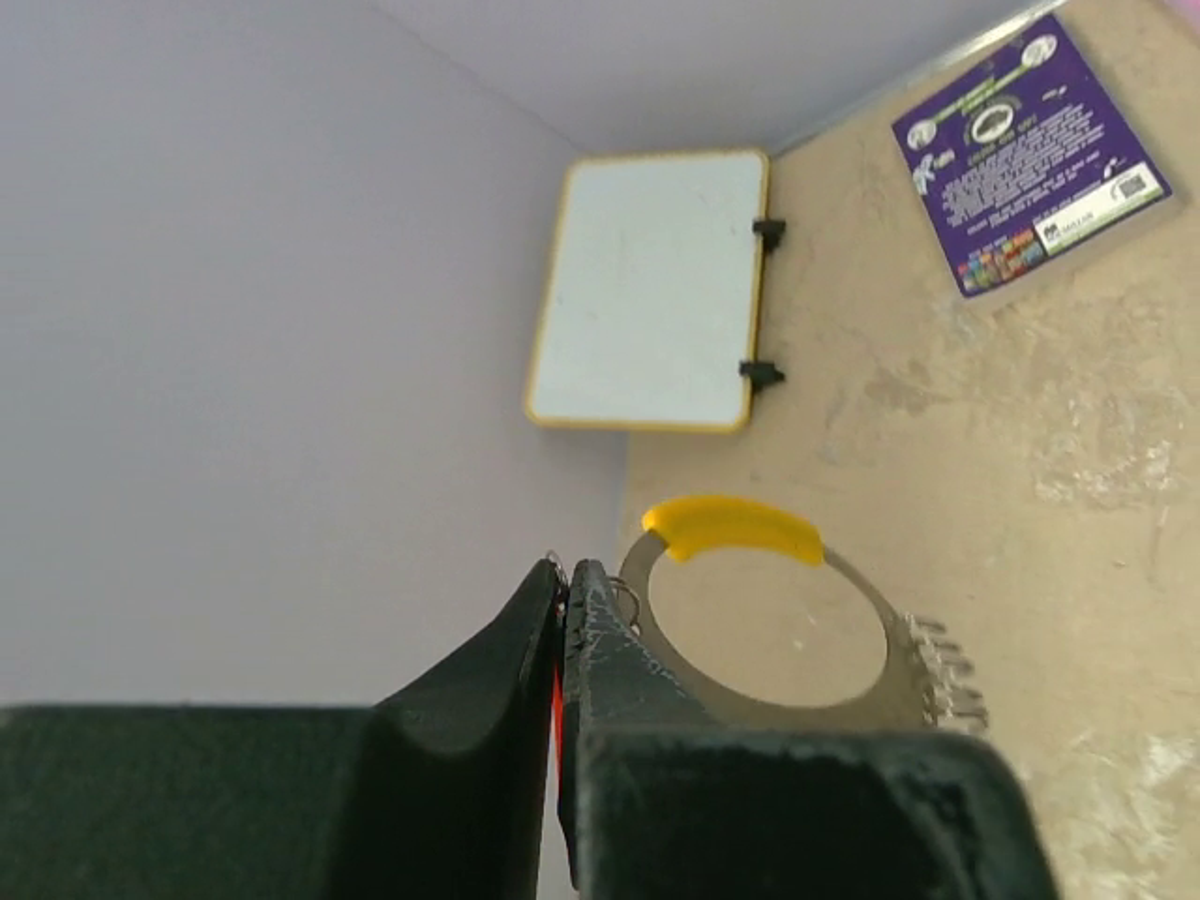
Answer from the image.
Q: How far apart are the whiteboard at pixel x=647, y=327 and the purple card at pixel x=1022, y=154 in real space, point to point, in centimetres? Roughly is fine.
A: ~33 cm
